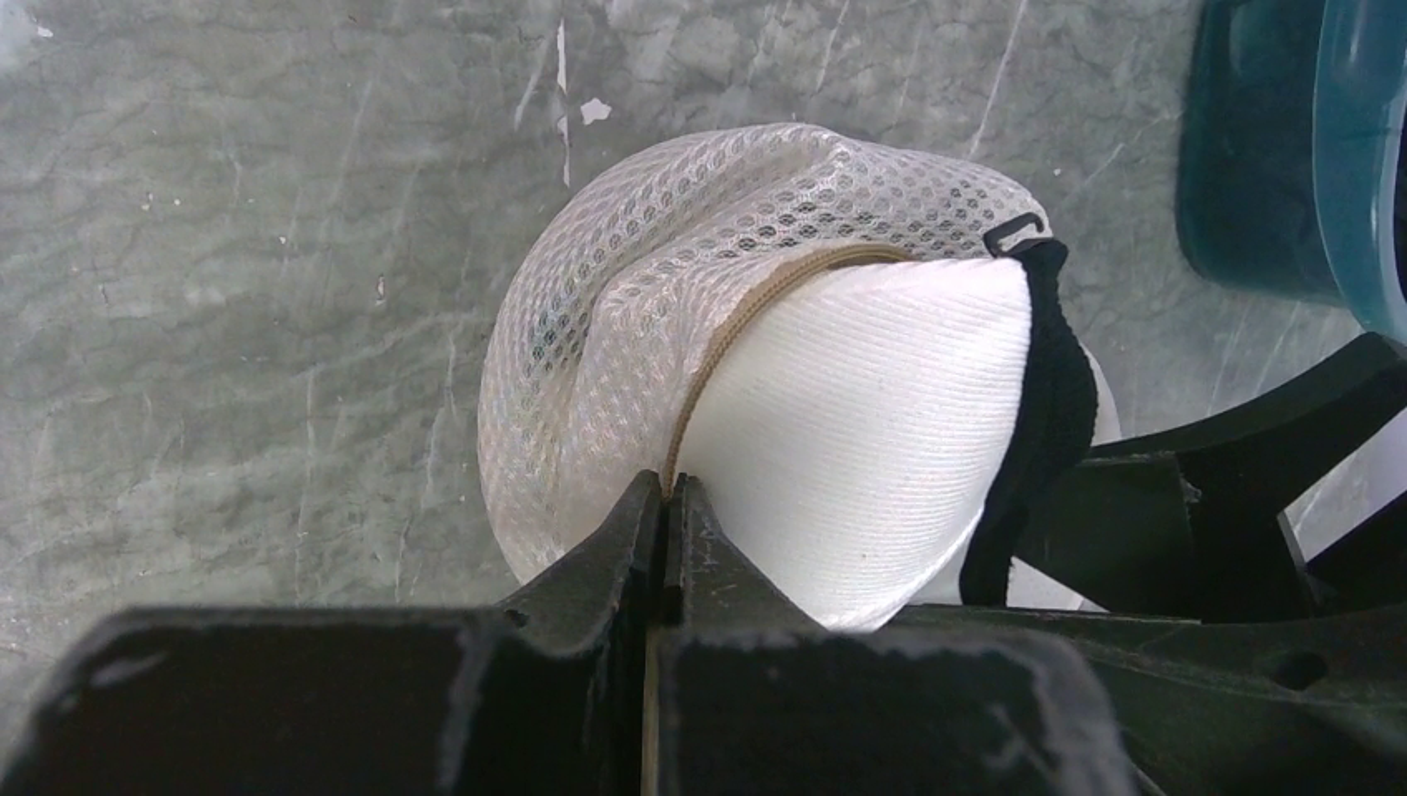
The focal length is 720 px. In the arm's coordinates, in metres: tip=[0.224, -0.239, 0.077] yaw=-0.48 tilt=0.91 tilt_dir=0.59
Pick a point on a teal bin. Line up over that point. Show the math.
Teal bin: pixel (1291, 169)
Where the gripper would land: (559, 439)
Offset right in the image: about 0.294 m
Offset up in the image: about 0.099 m
Image right, in the arm's axes = (cos(yaw), sin(yaw)) = (cos(-0.48), sin(-0.48)) = (0.887, -0.462)
Image up, in the arm's axes = (-sin(yaw), cos(yaw)) = (0.462, 0.887)
Move = offset right * image right + offset up * image up = 0.294 * (0.887, -0.462) + 0.099 * (0.462, 0.887) = (0.307, -0.048) m
New position = tip + move = (0.224, -0.239) + (0.307, -0.048) = (0.531, -0.287) m
Distance to move = sqrt(0.307^2 + (-0.048)^2) = 0.311 m
Lined up before the move (within 0.02 m)? 0.311 >= 0.02, so no
